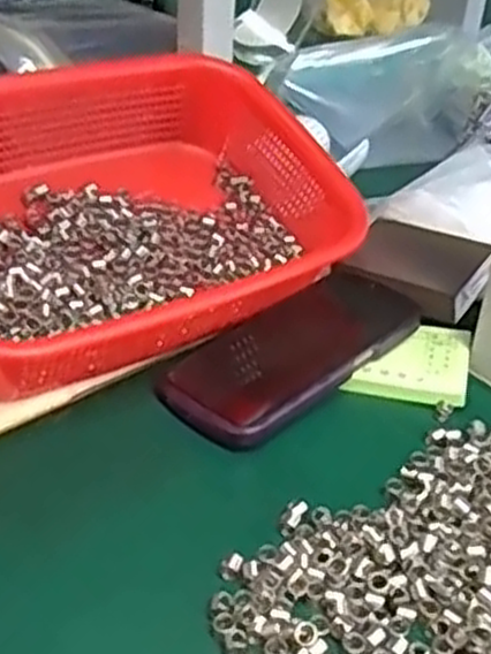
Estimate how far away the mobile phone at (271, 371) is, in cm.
54.4
